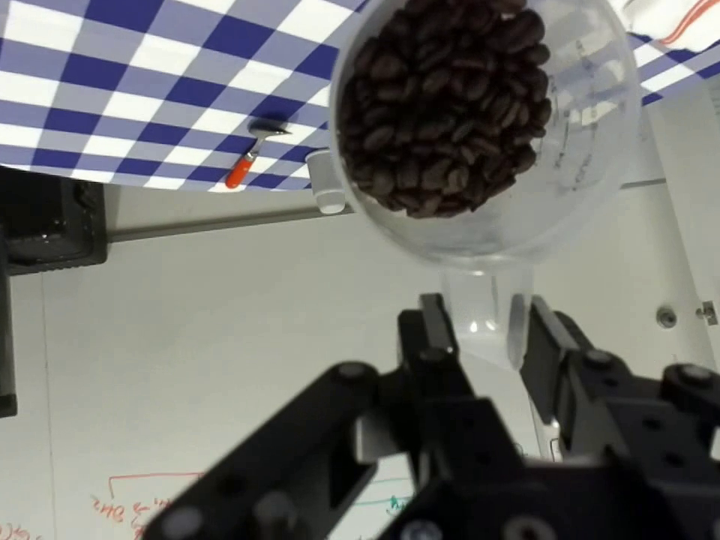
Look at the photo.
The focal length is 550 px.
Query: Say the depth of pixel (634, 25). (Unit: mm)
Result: Around 404 mm
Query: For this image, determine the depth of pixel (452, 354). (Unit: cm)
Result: Around 12.9 cm
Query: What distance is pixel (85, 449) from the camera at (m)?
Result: Around 1.249 m
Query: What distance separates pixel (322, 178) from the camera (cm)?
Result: Around 63.3 cm
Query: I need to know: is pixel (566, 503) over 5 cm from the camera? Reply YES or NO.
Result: YES
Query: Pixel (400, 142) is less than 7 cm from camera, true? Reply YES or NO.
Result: NO
